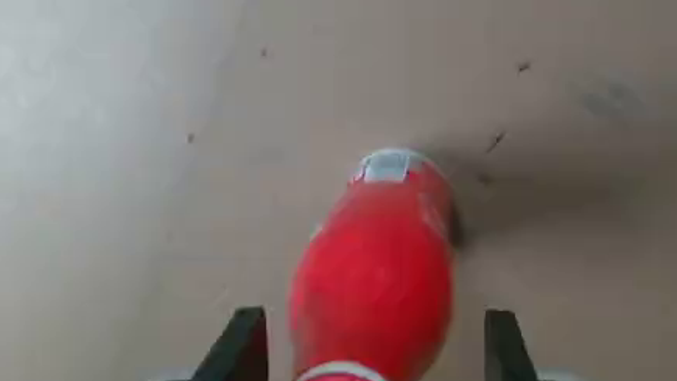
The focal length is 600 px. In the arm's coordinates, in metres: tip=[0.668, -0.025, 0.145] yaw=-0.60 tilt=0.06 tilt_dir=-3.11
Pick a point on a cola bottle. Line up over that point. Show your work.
Cola bottle: pixel (374, 276)
Where the gripper would land: (378, 331)
Gap right in the image ≈ -0.002 m
Gap up in the image ≈ 0.011 m
Image right, in the arm's axes = (cos(yaw), sin(yaw)) = (cos(-0.60), sin(-0.60)) = (0.825, -0.565)
Image up, in the arm's axes = (-sin(yaw), cos(yaw)) = (0.565, 0.825)
Move = gap right × image right + gap up × image up = -0.002 × (0.825, -0.565) + 0.011 × (0.565, 0.825) = (0.005, 0.010) m
New position = tip + move = (0.668, -0.025) + (0.005, 0.010) = (0.673, -0.015) m
Distance to move = √(0.005² + 0.010²) = 0.011 m
Already lined up (within 0.02 m)? 0.011 < 0.02, so yes
